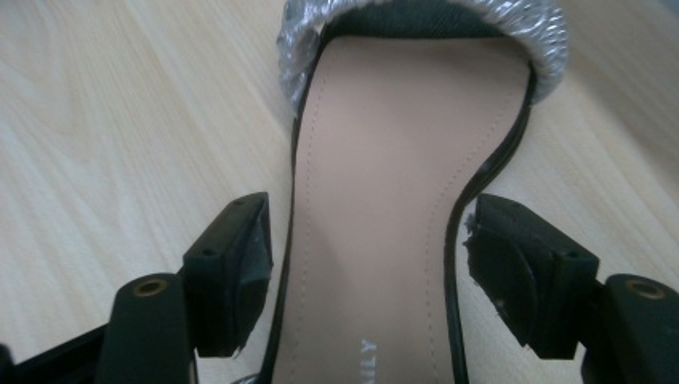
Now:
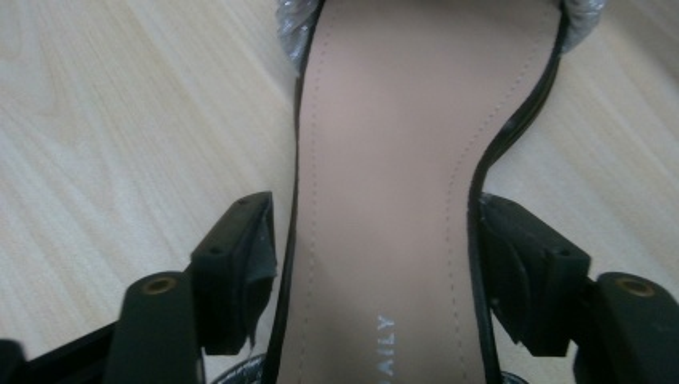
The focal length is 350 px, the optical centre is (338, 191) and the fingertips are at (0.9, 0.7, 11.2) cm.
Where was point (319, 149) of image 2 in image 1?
[313, 181]
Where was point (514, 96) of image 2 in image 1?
[489, 141]
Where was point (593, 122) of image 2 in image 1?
[561, 171]
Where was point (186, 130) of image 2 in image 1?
[190, 155]
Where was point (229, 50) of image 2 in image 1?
[236, 86]
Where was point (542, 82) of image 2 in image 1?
[514, 130]
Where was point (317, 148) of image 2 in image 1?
[312, 180]
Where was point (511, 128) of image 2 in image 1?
[486, 170]
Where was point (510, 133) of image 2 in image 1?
[485, 174]
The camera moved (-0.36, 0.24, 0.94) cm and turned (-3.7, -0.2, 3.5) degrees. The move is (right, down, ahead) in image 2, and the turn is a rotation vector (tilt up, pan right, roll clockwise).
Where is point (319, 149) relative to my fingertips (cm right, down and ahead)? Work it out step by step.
In image 1: (313, 181)
Lens distortion: small
Without the rotation = (313, 181) rotated by (3.7, 0.2, -3.5) degrees = (313, 160)
Disparity in y = 160 - 149 = 11 px
Pixels from centre = 160 - 191 = -31 px
Depth = (focal length * move down - pixels from centre * move ahead) / disparity = (350 * 0.24 - (-31) * 0.94) / 11 = (84 - (-29.14)) / 11 = 113.14 / 11 = 10.3 cm
Right of the camera = (x - centre x) * depth / focal length = (319 - 338) * 10.3 / 350 = -0.6 cm
Down from the camera = (y - centre y) * depth / focal length = (149 - 191) * 10.3 / 350 = -1.2 cm
Offset = (right, down, depth) - fingertips = (-0.6, -1.2, 10.3) - (0.9, 0.7, 11.2) = (-1.5, -1.9, -0.9) cm
Between the fingers? no
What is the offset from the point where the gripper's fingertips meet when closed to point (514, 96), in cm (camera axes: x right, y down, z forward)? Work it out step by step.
In image 1: (489, 141)
Lens distortion: small
Without the rotation = (489, 141) rotated by (3.7, 0.2, -3.5) degrees = (488, 108)
Disparity in x = 488 - 514 = -26 px
Pixels from centre = 488 - 338 = 150 px
Depth = (focal length * move right - pixels from centre * move ahead) / disparity = (350 * (-0.36) - 150 * 0.94) / (-26) = (-126 - 141) / (-26) = -267 / (-26) = 10.3 cm
Right of the camera = (x - centre x) * depth / focal length = (514 - 338) * 10.3 / 350 = 5.2 cm
Down from the camera = (y - centre y) * depth / focal length = (96 - 191) * 10.3 / 350 = -2.8 cm
Offset = (right, down, depth) - fingertips = (5.2, -2.8, 10.3) - (0.9, 0.7, 11.2) = (4.3, -3.5, -0.9) cm
Between the fingers? no
